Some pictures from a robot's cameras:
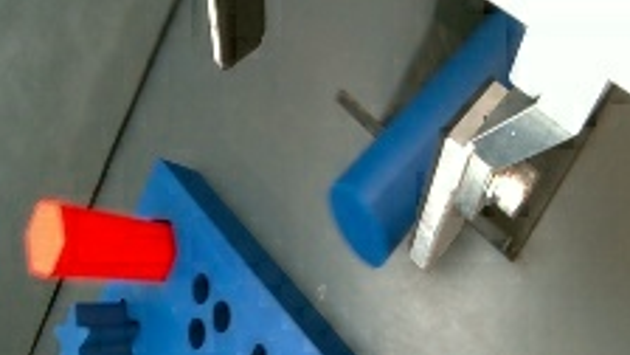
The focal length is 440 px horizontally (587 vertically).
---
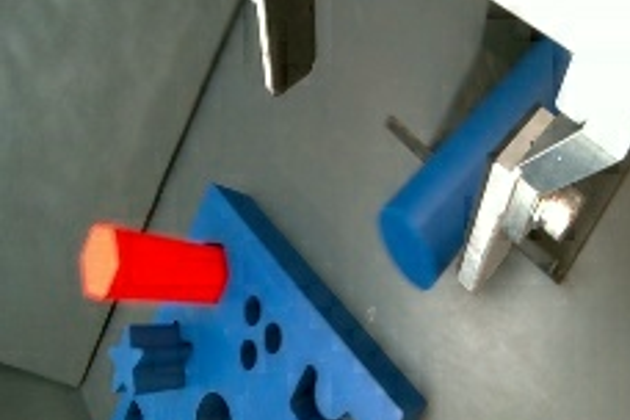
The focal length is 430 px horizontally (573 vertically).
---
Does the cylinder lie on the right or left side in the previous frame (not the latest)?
left
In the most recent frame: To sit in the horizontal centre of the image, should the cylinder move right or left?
right
